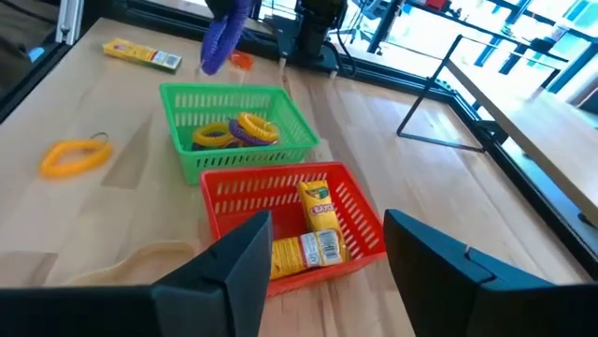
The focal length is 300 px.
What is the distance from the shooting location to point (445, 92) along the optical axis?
725 millimetres

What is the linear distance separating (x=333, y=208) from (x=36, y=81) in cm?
36.7

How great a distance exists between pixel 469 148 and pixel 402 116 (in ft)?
0.469

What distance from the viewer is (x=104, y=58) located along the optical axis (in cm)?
41.6

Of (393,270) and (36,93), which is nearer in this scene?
(393,270)

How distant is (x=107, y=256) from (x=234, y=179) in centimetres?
11.7

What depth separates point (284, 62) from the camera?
1.873 feet

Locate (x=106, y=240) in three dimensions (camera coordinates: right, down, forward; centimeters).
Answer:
(-16.3, 5.9, 24.6)

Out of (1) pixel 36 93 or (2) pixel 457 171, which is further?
(2) pixel 457 171

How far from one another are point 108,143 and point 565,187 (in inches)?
17.55

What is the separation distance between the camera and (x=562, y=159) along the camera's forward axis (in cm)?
30.0

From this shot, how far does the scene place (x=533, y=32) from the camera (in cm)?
250.5

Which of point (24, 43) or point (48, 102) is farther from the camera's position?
point (24, 43)

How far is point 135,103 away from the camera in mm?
373

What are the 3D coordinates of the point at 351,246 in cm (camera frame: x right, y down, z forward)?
(4.7, 7.9, 30.6)

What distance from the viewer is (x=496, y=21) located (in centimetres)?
250.5

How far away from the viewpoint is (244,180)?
28.0 cm
